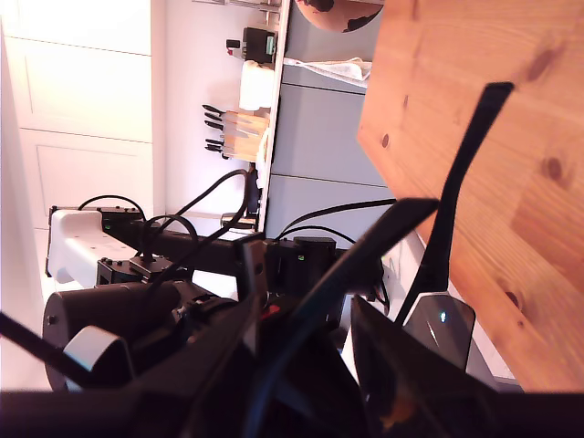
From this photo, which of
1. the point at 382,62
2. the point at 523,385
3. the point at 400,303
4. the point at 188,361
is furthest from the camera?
the point at 382,62

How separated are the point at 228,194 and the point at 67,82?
1.445 metres

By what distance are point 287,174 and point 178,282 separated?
2761 millimetres

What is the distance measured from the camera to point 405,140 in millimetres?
596

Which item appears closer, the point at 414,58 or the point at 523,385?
the point at 523,385

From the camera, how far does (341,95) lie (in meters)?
2.767

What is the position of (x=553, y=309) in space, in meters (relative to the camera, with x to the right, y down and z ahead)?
(0.165, 0.057, 0.268)

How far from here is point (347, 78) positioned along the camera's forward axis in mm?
2563

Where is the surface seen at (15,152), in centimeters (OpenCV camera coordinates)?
(-221.9, -53.8, 325.7)

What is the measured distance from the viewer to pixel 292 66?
270.5 cm

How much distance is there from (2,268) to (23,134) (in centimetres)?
107.0

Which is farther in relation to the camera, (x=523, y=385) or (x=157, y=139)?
(x=157, y=139)

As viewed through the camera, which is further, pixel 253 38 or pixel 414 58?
pixel 253 38

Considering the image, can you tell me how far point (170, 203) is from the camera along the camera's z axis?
144.23 inches

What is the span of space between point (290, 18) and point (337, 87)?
1.668ft

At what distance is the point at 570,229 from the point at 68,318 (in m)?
0.315

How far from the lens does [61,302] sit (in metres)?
0.254

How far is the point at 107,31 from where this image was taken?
9.760 feet

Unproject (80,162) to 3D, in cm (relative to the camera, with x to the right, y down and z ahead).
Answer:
(-173.8, -46.6, 331.8)

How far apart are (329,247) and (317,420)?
345 millimetres

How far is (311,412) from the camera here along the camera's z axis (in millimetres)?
200

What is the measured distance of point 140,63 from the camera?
308.9 centimetres

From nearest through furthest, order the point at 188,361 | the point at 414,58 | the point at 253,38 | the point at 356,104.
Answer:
the point at 188,361 < the point at 414,58 < the point at 356,104 < the point at 253,38
